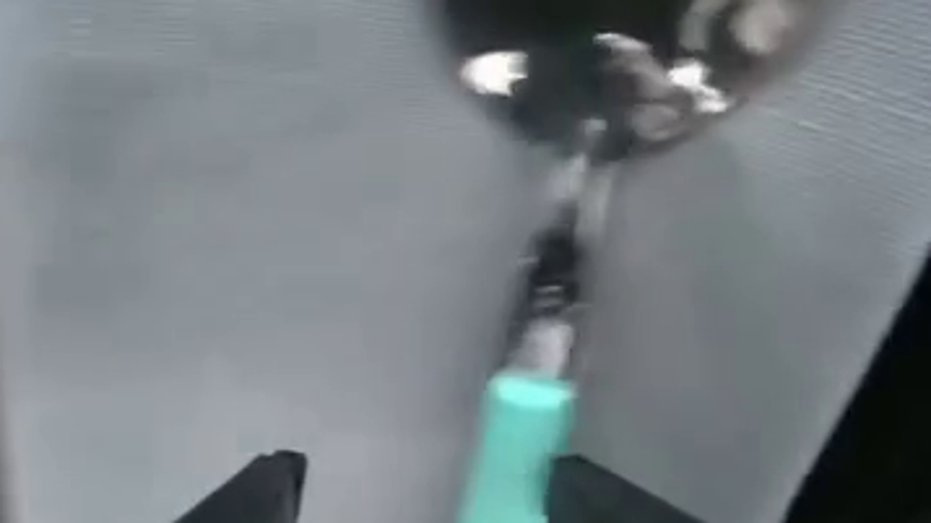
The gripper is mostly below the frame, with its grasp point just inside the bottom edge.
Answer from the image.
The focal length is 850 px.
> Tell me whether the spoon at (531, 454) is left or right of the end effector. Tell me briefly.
Right.
